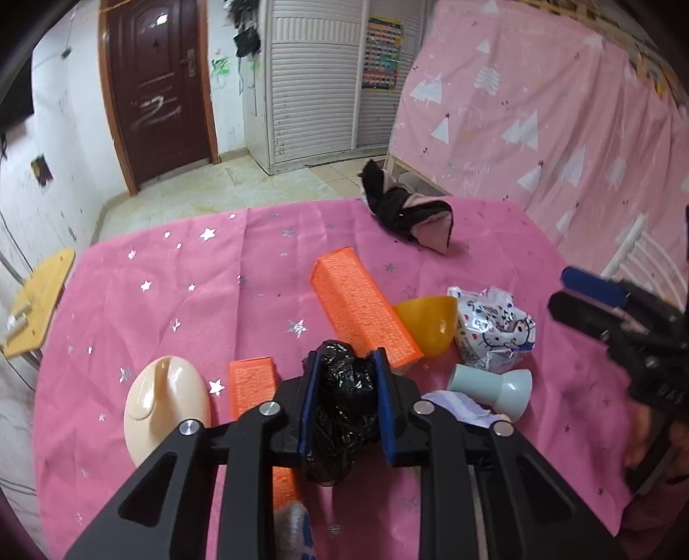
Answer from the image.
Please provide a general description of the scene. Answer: A table with a pink, star-patterned covering holds an assortment of small objects, including orange blocks and a printed wrapper, with black gripper jaws in the foreground. Behind the table are a tiled floor, a closed door, a pale slatted cabinet and a pink hanging fabric with a tree pattern.
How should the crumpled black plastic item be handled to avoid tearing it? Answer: It should be held with gentle, even pressure and lifted slowly, as thin plastic can tear easily.
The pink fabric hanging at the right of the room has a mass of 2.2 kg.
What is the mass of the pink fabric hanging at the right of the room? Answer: 2.2 kg.
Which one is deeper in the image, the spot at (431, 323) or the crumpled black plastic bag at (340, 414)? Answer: I'd go with the spot at (431, 323).
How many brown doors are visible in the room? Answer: There is one brown door.
